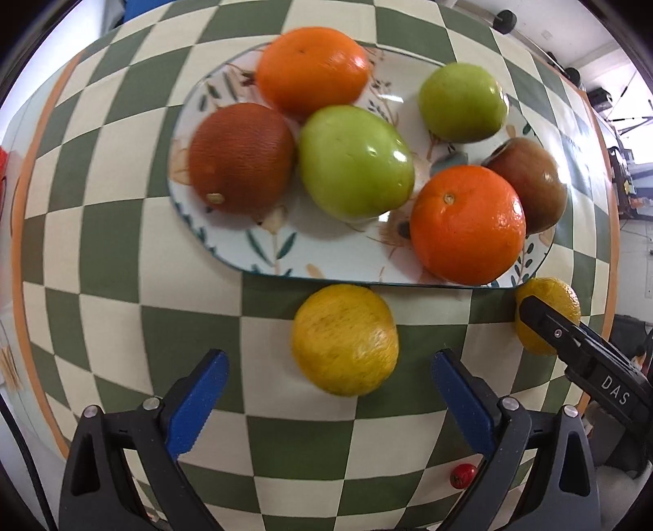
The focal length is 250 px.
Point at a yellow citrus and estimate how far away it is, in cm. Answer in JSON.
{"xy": [345, 342], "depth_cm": 10.2}
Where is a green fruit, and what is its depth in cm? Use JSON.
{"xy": [354, 159], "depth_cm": 8.9}
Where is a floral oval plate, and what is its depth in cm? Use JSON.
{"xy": [291, 240], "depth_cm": 13.2}
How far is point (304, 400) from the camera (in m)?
0.15
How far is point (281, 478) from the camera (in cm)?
16.1
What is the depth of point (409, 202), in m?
0.14
